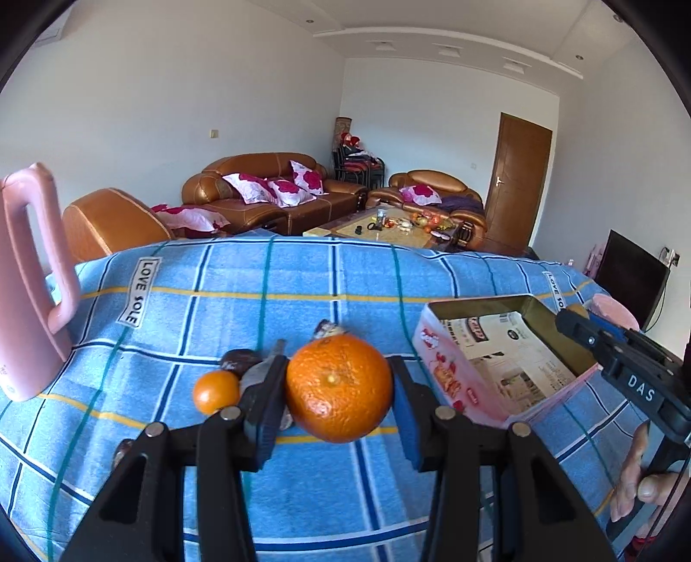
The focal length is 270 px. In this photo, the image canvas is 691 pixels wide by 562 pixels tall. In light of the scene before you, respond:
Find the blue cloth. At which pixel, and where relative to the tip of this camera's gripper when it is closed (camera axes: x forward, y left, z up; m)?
(302, 276), offset (0.166, 0.039, 0.056)

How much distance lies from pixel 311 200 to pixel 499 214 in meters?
2.936

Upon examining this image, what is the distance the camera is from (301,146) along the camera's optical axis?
319.6cm

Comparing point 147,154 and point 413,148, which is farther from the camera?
point 413,148

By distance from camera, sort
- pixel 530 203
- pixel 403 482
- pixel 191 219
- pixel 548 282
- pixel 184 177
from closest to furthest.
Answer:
pixel 403 482 < pixel 548 282 < pixel 191 219 < pixel 184 177 < pixel 530 203

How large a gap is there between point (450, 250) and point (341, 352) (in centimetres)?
187.9

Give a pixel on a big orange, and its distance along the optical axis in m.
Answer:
(339, 389), 0.091 m

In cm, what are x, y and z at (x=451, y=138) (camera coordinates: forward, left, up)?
(322.4, -172.2, 238.7)

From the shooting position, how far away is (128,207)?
748 millimetres

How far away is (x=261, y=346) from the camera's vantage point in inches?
9.61

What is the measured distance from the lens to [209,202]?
1903 millimetres

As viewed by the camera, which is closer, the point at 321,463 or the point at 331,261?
the point at 321,463

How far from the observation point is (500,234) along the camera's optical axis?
11.624 feet

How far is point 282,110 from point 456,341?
3.410 meters

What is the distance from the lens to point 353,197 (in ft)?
9.851

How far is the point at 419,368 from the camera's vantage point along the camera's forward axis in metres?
0.242

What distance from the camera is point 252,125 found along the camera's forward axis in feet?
7.731

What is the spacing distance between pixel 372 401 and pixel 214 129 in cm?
276.7

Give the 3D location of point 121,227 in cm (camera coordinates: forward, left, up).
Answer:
(69.1, 77.9, 24.5)
